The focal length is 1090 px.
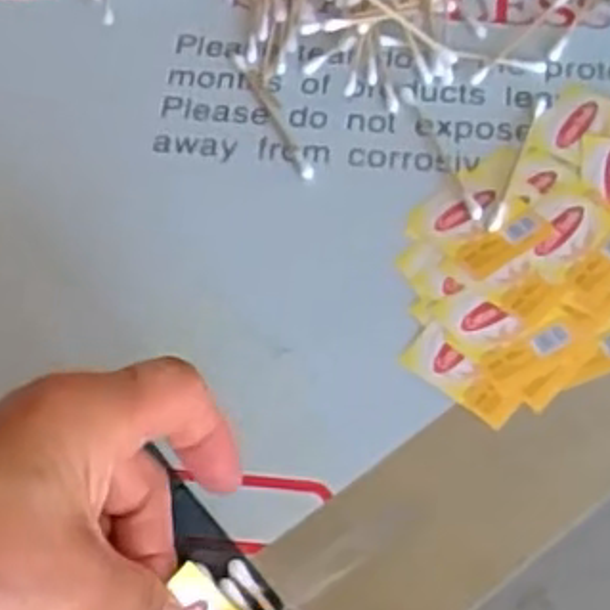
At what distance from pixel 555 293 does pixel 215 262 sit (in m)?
0.126

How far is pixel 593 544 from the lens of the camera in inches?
32.38

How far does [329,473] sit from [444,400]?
0.160 ft

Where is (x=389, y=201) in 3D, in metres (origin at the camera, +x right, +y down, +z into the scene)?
(0.033, -0.040, 0.427)

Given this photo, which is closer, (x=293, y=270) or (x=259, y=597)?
(x=259, y=597)

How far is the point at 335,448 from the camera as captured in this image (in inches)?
14.49

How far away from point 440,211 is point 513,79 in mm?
77

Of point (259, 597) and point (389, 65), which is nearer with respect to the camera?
point (259, 597)

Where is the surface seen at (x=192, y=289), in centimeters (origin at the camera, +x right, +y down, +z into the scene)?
(-4.2, -0.6, 40.5)

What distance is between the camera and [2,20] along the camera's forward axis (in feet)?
1.616

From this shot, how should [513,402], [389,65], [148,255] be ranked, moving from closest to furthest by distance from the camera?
[513,402], [148,255], [389,65]

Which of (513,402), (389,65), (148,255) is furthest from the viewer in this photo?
(389,65)

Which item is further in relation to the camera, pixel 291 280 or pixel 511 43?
pixel 511 43

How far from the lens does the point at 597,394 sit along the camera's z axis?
1.237ft

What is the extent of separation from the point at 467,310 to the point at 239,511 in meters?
0.111

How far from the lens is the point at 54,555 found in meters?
0.271

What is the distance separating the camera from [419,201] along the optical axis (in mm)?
425

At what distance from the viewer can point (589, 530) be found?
82.7 cm

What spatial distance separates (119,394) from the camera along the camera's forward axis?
0.301 meters

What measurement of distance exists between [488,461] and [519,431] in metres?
0.016

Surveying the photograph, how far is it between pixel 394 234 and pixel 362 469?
98 millimetres

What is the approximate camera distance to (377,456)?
36.8 centimetres

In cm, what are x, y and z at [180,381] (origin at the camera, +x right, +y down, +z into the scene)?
(-3.7, 2.3, 32.1)
